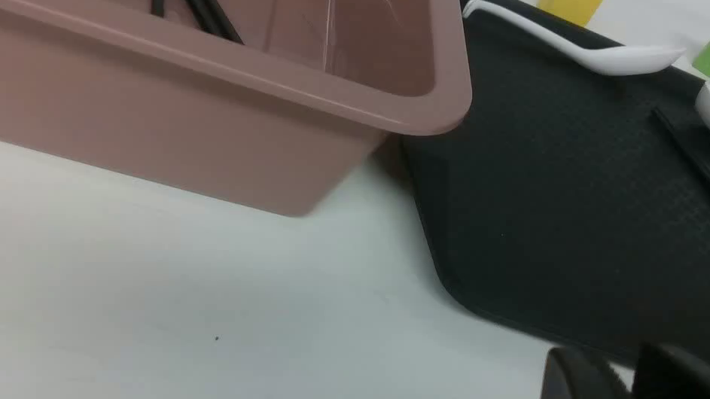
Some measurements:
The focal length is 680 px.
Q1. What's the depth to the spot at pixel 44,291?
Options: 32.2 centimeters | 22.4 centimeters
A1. 22.4 centimeters

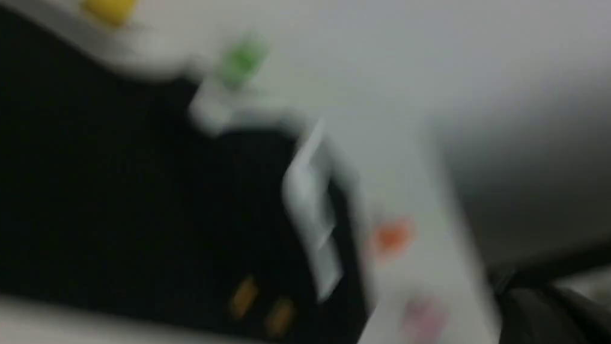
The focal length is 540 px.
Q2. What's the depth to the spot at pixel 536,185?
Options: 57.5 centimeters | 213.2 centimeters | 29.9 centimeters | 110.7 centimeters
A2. 110.7 centimeters

